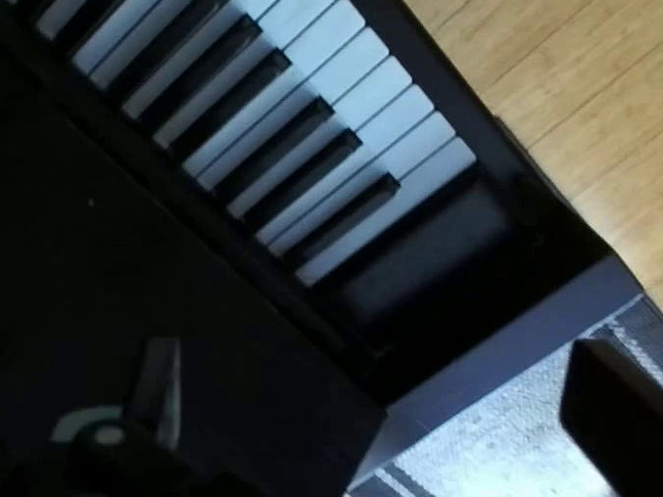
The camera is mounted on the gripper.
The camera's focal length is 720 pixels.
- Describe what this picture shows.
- A tilted close-up view from above shows the end of a black piano-style keyboard, with a wooden floor and part of a striped grey rug beside it.
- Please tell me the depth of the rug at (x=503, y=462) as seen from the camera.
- I'd say 118.4cm.
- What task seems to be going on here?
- Possibly approaching a musical instrument
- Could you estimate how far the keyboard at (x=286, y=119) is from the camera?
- Looks like 46.4cm.
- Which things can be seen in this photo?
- A black piano-style keyboard with white and black keys, a light wooden floor, a grey rug with pale stripes, and dark gripper parts at the edges.
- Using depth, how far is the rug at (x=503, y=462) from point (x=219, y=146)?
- Around 89.8cm.
